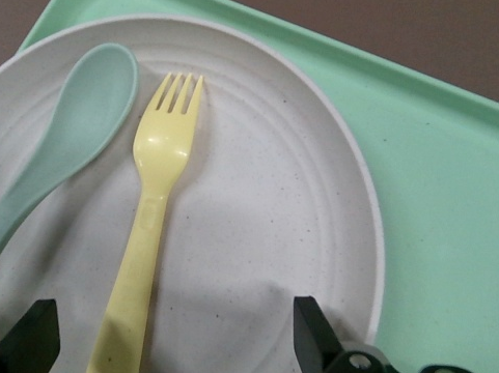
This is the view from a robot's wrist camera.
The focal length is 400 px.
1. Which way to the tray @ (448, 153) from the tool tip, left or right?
Right
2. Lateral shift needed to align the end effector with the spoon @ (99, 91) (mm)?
Left by 37 millimeters
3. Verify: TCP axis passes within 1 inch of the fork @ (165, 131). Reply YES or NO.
NO
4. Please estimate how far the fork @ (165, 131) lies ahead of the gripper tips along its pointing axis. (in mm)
Roughly 21 millimeters
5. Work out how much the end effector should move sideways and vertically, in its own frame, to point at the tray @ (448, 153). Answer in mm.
Right by 116 millimeters, up by 63 millimeters
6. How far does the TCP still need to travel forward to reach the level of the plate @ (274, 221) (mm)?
Roughly 10 millimeters
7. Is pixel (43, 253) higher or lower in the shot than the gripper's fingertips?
Higher
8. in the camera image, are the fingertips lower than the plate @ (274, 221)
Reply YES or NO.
YES
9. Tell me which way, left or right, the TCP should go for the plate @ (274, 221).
Right
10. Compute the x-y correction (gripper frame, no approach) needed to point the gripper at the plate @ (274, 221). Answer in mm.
Right by 41 millimeters, up by 34 millimeters
